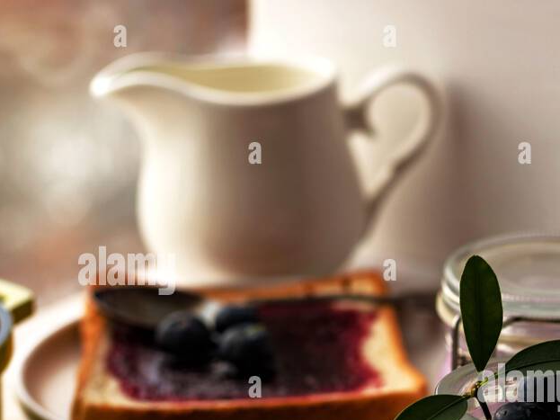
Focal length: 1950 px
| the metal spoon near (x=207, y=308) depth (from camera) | 26.9 inches |
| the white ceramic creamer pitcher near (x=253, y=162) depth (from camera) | 27.6 inches |
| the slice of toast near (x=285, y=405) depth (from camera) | 24.3 inches |
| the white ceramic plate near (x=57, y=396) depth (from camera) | 26.1 inches |
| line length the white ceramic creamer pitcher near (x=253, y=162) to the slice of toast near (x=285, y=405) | 4.9 inches |
